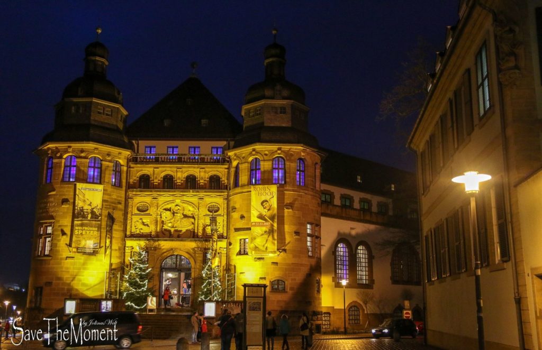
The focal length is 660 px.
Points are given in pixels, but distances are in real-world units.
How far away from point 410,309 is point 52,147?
113ft

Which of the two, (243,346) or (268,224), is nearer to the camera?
(243,346)

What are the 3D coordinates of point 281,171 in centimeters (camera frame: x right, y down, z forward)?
(78, -28, 4756)

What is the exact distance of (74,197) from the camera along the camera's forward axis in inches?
1799

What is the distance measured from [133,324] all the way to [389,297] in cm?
3307

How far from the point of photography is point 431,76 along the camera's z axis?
27328 mm

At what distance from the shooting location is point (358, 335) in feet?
153

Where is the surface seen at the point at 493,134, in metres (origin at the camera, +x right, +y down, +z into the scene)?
(5.64, -1.04, 16.86)

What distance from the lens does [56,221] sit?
45.7m

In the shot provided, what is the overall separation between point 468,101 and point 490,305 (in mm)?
6134

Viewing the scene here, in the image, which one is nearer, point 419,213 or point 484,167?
point 484,167

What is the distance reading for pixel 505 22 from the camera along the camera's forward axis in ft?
51.4

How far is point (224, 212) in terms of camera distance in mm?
49406

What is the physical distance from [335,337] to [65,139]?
76.2 feet

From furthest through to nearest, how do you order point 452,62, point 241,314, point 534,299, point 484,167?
1. point 241,314
2. point 452,62
3. point 484,167
4. point 534,299

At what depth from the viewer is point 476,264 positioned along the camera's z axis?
13.7 m

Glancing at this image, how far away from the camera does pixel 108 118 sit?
49.3 metres

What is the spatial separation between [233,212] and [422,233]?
18928mm

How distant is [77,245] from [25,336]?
9.26m

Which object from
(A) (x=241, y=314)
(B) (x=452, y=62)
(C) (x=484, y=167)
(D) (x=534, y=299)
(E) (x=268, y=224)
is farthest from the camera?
(E) (x=268, y=224)

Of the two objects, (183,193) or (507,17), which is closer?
(507,17)

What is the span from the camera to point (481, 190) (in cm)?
1792

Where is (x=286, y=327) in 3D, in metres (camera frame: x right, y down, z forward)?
(0.64, 6.50, 28.34)
